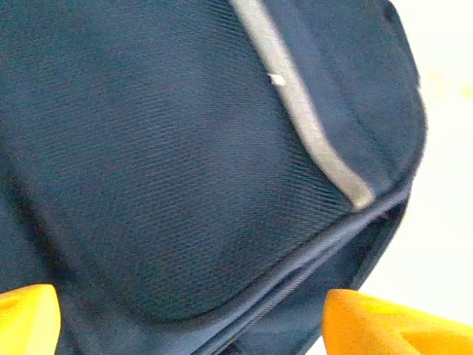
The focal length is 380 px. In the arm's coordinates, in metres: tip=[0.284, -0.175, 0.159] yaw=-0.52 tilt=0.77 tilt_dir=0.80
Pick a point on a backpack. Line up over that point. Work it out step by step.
Backpack: pixel (176, 137)
Going straight down, the gripper lands at: (165, 299)
Error right in the picture: about 0.003 m
Error up in the picture: about 0.057 m
Picture right, in the arm's axes = (cos(yaw), sin(yaw)) = (cos(-0.52), sin(-0.52)) = (0.868, -0.497)
Picture up, in the arm's axes = (-sin(yaw), cos(yaw)) = (0.497, 0.868)
Move = error right * picture right + error up * picture up = 0.003 * (0.868, -0.497) + 0.057 * (0.497, 0.868) = (0.031, 0.048) m
Target = tip + move = (0.284, -0.175) + (0.031, 0.048) = (0.315, -0.127) m
Distance to move = sqrt(0.031^2 + 0.048^2) = 0.057 m
Already lined up (within 0.02 m)? 0.057 >= 0.02, so no
